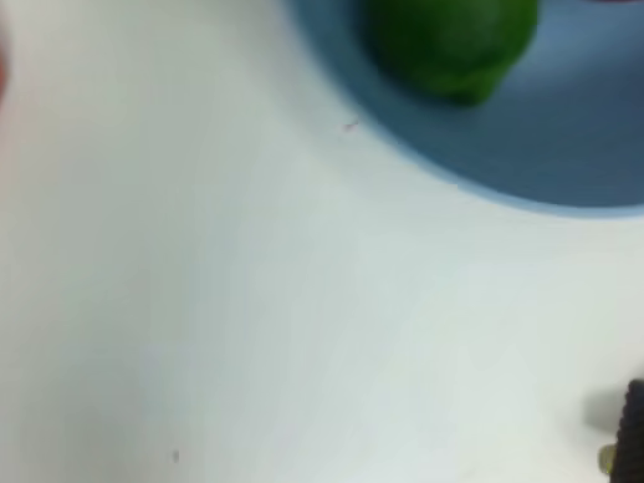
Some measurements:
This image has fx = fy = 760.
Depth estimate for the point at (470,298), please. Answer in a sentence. The camera is 30.8 centimeters from the point at (470,298).
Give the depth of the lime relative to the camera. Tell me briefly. Close to 26.4 centimeters.
